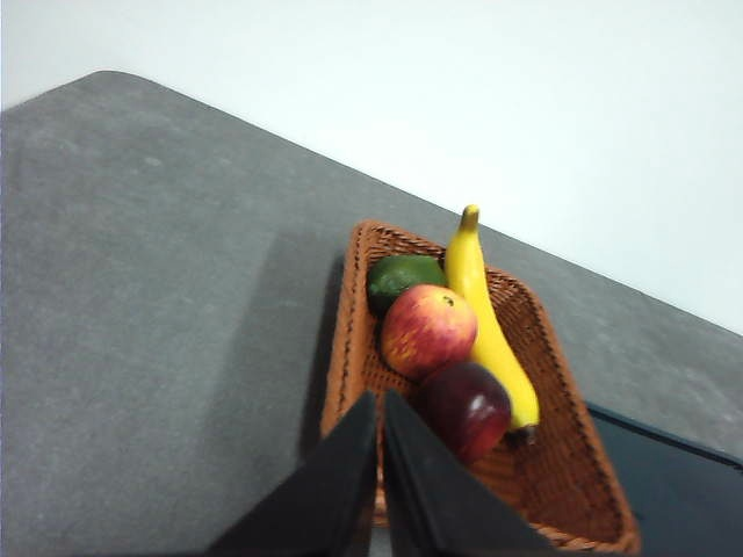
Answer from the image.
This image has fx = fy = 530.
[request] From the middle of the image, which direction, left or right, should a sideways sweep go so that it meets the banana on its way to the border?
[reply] Right.
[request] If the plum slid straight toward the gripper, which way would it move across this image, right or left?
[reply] Left.
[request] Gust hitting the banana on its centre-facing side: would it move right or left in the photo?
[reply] Right.
